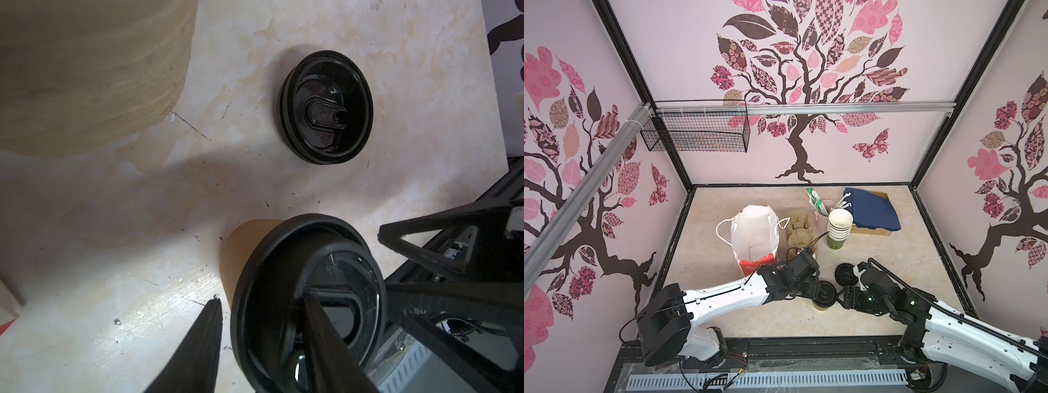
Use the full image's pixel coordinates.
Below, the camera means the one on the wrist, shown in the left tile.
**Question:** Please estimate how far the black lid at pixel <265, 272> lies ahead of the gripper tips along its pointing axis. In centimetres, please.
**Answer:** 1.3 cm

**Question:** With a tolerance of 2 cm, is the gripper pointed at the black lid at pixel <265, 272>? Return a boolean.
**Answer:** true

